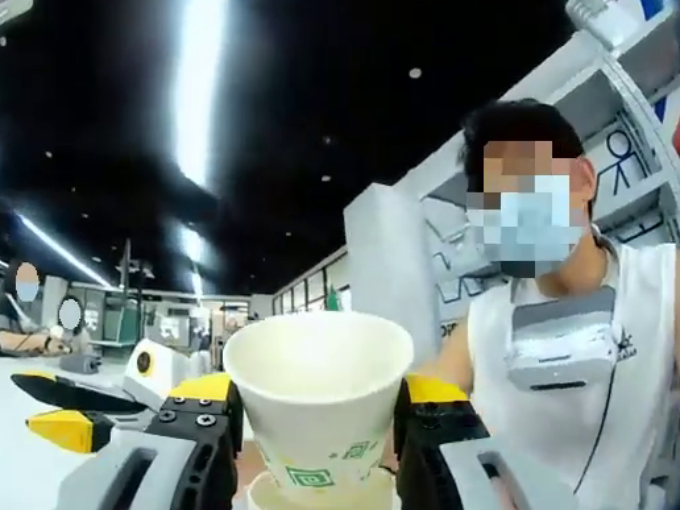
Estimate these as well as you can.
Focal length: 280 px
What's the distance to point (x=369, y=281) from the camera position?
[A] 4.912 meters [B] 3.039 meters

[B] 3.039 meters

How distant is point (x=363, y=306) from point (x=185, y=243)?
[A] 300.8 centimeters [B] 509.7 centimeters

[A] 300.8 centimeters

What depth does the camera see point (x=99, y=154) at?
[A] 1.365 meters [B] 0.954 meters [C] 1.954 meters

[C] 1.954 meters

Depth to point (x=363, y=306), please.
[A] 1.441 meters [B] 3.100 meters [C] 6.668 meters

[B] 3.100 meters

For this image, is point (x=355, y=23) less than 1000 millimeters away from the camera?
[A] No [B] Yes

[A] No

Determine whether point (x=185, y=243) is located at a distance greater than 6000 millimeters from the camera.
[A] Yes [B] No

[B] No

